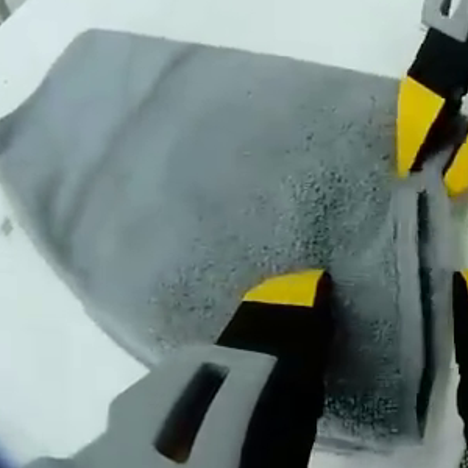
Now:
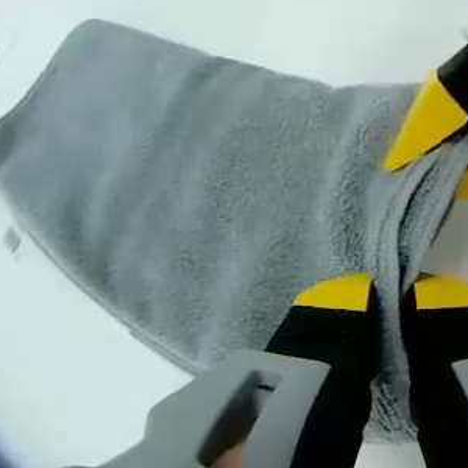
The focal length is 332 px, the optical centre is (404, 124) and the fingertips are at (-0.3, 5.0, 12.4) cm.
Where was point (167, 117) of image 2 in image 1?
[152, 105]
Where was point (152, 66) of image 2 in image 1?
[138, 59]
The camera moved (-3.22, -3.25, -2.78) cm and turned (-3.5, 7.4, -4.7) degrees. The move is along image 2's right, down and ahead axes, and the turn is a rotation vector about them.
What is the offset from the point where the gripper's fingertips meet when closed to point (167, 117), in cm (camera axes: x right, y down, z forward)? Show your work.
In image 1: (152, 105)
Lens distortion: too large to triangulate
Depth by eye ≈ 16.6 cm
Right of the camera ≈ -14.6 cm
Down from the camera ≈ -0.4 cm
From the fingertips = (right, down, depth) - fingertips = (-14.6, -0.4, 16.6) - (-0.3, 5.0, 12.4) = (-14.3, -5.4, 4.2) cm
Is that point where the fingertips would close? no
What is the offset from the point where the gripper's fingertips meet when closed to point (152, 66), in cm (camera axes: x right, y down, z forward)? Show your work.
In image 1: (138, 59)
Lens distortion: too large to triangulate
Depth by eye ≈ 18.5 cm
Right of the camera ≈ -18.2 cm
Down from the camera ≈ -4.1 cm
From the fingertips = (right, down, depth) - fingertips = (-18.2, -4.1, 18.5) - (-0.3, 5.0, 12.4) = (-17.9, -9.1, 6.1) cm
Is that point where the fingertips would close? no
